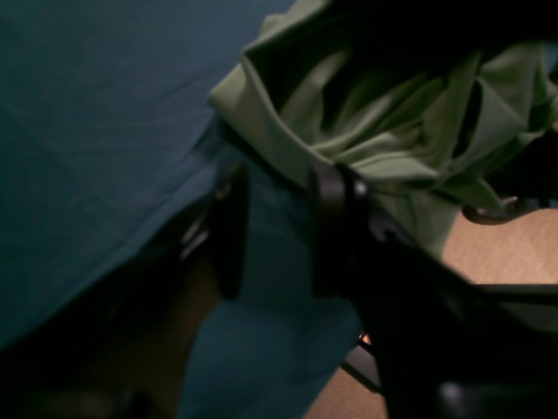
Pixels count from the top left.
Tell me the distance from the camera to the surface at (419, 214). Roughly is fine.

9 inches

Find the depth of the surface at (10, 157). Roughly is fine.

9 inches

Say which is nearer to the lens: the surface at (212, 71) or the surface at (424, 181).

the surface at (424, 181)

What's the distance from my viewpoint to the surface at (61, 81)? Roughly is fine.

10 inches

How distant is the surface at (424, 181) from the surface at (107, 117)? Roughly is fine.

9 inches

